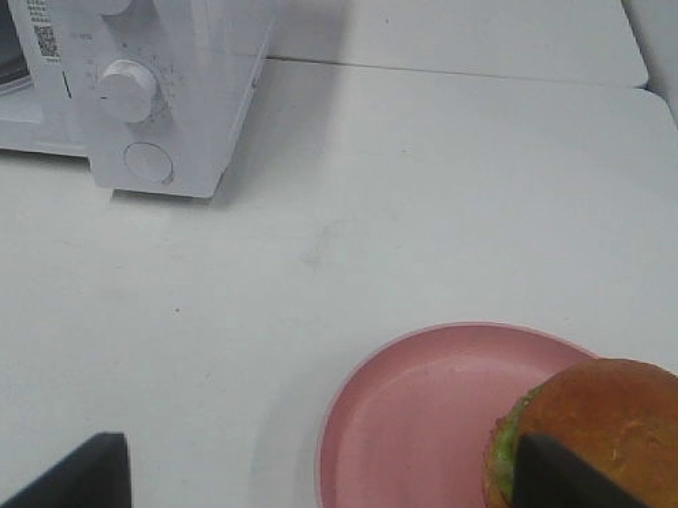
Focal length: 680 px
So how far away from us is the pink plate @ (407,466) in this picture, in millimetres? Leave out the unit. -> 386
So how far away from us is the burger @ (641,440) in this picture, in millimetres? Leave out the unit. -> 293
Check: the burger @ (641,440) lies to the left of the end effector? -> no
